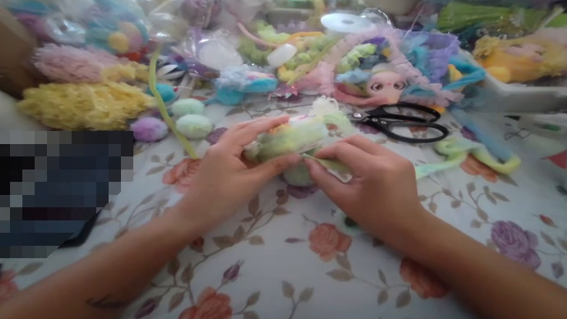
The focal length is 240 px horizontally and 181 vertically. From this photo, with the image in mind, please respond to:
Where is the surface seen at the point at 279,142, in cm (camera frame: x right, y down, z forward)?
(-0.3, -2.3, 23.2)

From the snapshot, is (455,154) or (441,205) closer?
(441,205)

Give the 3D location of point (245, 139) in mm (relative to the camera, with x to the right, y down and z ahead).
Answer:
(-33, -25, 221)

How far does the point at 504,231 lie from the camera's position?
243mm

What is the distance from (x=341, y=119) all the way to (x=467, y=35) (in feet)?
1.187

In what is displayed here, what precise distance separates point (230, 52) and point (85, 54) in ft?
0.604

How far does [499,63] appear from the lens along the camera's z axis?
0.303 m

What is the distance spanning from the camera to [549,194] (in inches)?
10.47

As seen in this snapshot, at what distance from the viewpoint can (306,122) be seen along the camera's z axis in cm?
23.6

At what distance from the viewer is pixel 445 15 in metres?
0.367

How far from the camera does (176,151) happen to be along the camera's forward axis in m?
0.302

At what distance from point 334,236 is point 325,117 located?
160mm

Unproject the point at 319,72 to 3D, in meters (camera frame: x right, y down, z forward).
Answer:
(0.053, -0.169, 0.329)

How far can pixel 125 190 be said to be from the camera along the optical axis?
0.271m

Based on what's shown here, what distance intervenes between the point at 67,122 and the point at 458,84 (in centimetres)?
48.9

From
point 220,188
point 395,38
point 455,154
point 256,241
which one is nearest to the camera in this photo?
point 220,188

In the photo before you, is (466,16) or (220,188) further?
(466,16)

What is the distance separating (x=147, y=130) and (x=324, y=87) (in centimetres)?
23.8

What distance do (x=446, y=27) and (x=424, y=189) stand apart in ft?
1.322

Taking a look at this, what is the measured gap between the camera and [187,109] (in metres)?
0.316

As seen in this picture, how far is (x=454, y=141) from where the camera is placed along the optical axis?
297mm

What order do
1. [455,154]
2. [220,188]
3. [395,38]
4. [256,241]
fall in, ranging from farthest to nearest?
[395,38] > [455,154] > [256,241] > [220,188]
